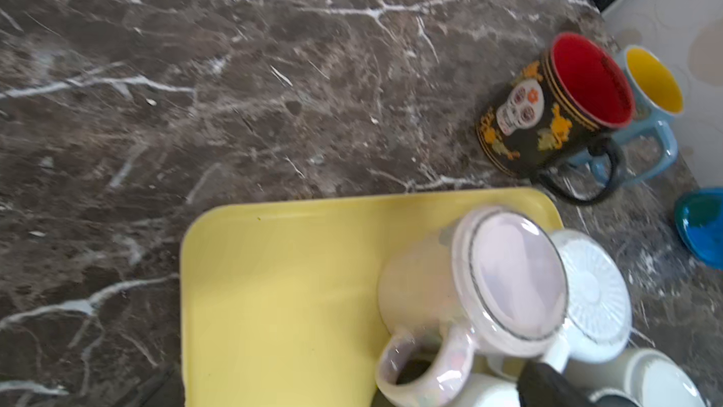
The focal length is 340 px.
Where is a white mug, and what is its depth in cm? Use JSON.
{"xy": [474, 290], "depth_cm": 18.6}
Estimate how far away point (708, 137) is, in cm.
57.8
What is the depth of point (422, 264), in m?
0.228
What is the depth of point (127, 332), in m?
0.226
